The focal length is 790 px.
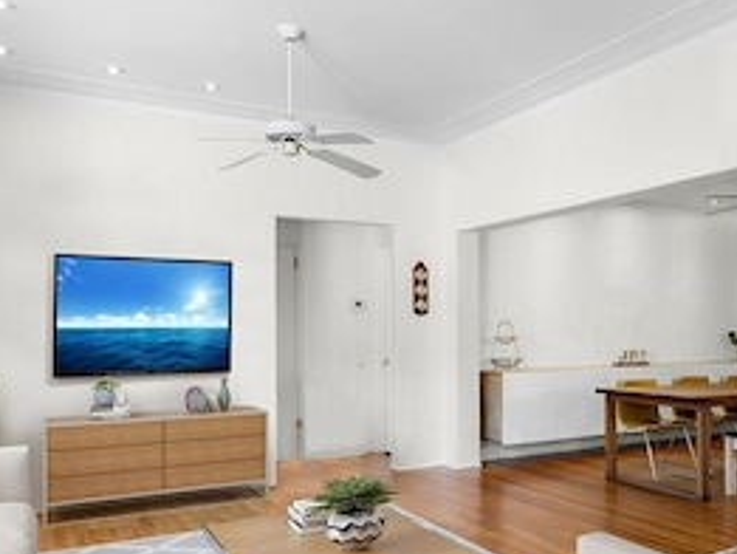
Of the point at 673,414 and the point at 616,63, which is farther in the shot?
the point at 673,414

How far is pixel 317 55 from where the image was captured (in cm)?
521

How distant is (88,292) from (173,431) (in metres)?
1.20

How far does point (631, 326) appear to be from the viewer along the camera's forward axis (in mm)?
8302

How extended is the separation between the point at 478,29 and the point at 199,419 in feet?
11.0

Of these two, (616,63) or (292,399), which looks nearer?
(616,63)

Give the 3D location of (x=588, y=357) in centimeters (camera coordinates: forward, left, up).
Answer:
(814, -239, -87)

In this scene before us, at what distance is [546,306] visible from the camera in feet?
26.3

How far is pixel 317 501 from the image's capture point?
342 centimetres

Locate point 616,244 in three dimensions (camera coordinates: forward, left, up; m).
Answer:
(8.28, -2.73, 0.35)

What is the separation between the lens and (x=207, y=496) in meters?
6.18

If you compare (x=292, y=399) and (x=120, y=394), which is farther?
(x=292, y=399)

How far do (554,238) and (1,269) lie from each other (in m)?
4.94

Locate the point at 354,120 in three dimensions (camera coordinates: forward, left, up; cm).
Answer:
(671, 6, 127)

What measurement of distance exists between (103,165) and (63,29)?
4.59 ft

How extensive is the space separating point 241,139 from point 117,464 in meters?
2.45

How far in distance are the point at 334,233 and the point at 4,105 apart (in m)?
2.87

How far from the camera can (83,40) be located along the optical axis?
17.1 ft

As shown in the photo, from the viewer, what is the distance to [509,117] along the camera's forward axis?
6326mm

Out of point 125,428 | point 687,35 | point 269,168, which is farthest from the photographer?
point 269,168

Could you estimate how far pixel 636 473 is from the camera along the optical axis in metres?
6.49

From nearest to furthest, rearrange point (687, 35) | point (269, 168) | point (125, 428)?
point (687, 35) < point (125, 428) < point (269, 168)

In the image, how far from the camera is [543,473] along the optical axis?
21.9 ft
